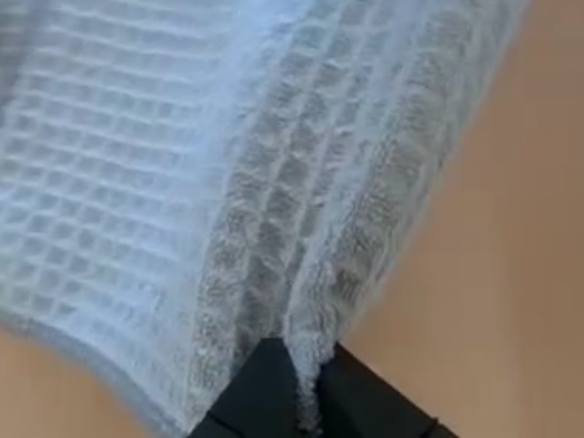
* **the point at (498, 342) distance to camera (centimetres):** 18.9
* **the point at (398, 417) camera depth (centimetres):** 7.5
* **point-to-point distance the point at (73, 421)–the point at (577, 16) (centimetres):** 20.0
